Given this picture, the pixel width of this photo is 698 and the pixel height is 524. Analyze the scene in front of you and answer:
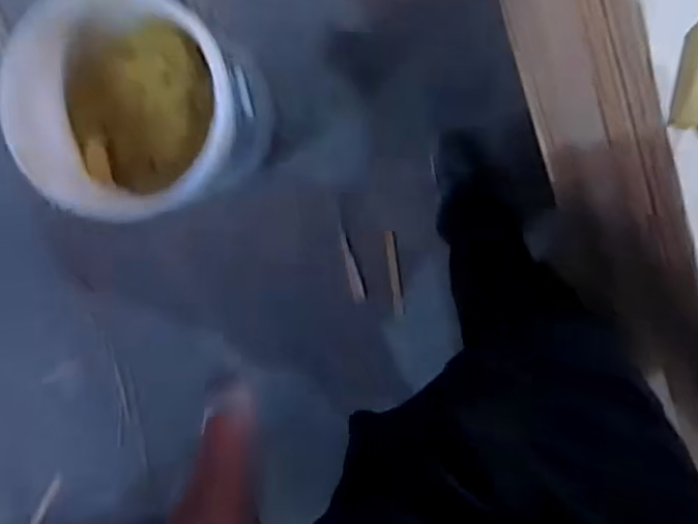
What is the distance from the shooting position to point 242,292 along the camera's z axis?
1.63 meters

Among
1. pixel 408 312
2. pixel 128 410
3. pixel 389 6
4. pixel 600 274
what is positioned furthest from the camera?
pixel 128 410

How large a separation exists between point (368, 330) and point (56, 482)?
1.05m

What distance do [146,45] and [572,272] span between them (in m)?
0.86

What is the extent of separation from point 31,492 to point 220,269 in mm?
1044

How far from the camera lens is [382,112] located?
5.190 feet

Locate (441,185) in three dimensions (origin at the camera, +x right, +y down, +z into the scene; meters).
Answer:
(0.212, -0.174, 1.580)

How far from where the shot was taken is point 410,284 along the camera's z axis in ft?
5.49

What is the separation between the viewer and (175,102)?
3.793ft

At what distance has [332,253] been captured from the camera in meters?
1.72

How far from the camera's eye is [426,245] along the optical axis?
1635mm

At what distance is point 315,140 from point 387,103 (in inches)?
7.74

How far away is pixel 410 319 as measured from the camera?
1683 millimetres

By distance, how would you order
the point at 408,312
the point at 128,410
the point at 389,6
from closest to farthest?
the point at 389,6
the point at 408,312
the point at 128,410

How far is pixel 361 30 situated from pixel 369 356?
2.548 ft

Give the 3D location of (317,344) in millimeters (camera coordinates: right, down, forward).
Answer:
(-80, 209, 1752)

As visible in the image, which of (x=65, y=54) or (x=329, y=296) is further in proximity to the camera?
(x=329, y=296)

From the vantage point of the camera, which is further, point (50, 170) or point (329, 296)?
point (329, 296)

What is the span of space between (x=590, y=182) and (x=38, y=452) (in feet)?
5.76

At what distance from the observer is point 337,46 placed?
1.55 meters

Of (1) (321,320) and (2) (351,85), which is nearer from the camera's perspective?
(2) (351,85)

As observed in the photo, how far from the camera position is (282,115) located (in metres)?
1.61

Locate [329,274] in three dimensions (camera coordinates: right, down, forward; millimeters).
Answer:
(-48, 33, 1729)
